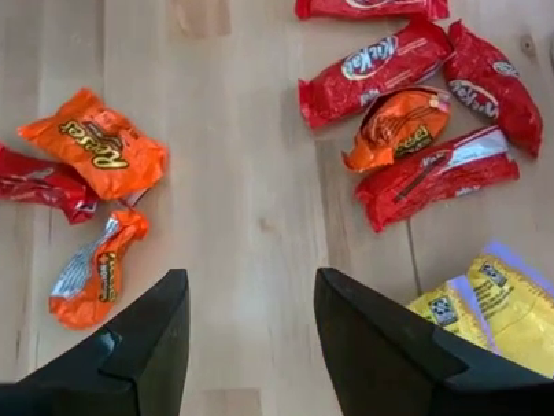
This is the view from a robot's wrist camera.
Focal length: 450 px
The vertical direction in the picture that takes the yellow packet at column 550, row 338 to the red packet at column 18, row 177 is up.
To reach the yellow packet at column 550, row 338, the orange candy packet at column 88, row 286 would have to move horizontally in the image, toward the right.
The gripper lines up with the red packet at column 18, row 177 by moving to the left.
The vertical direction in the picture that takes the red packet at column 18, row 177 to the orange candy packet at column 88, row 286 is down.
